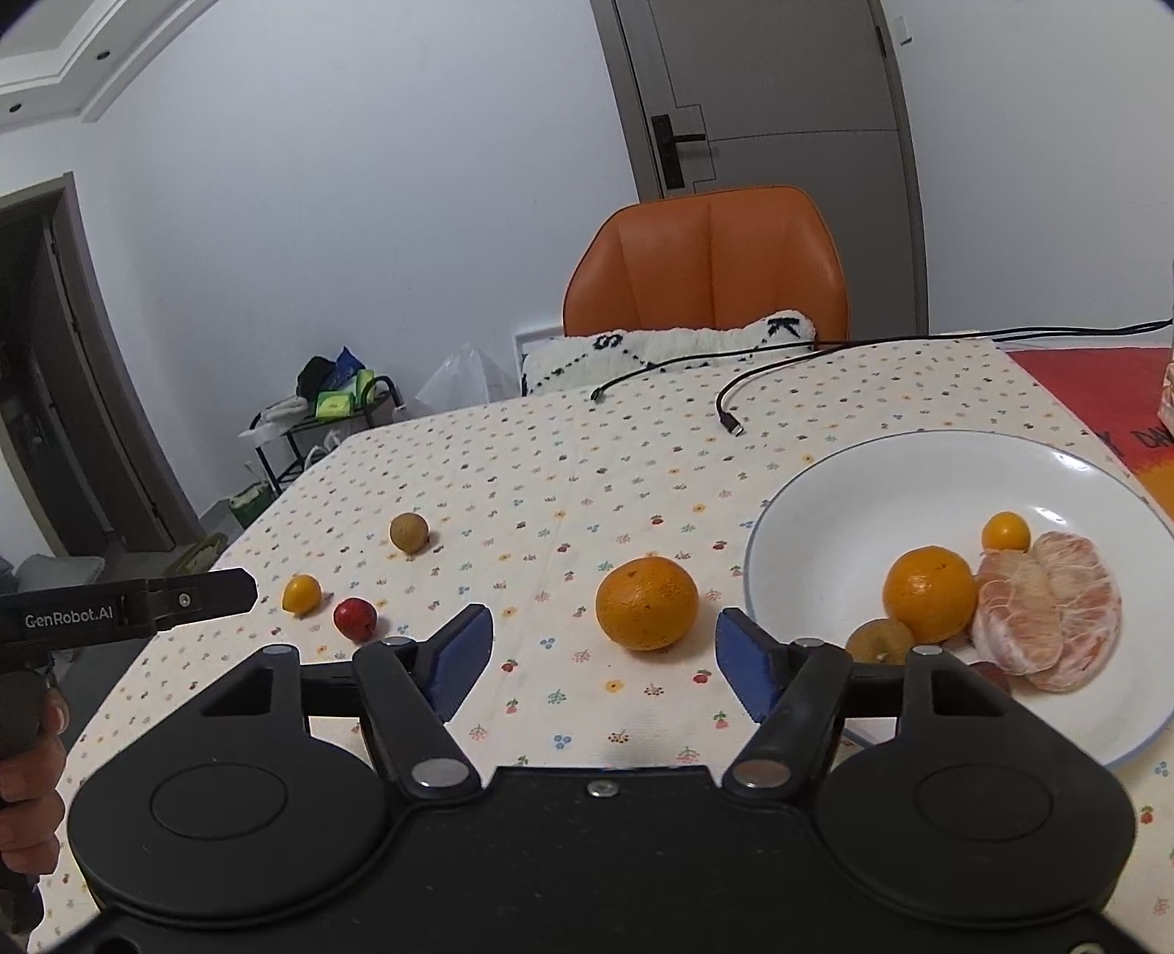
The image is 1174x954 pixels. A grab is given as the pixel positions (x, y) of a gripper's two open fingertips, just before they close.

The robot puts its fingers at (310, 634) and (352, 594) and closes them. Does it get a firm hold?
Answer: No

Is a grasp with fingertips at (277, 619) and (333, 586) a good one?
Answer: Yes

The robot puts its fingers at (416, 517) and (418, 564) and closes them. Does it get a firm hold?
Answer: Yes

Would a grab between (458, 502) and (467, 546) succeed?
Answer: No

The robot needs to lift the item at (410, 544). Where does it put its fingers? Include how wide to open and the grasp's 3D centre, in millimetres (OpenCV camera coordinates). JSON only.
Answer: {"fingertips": [[372, 558], [454, 522]], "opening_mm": 62, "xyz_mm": [-127, 37, 351]}

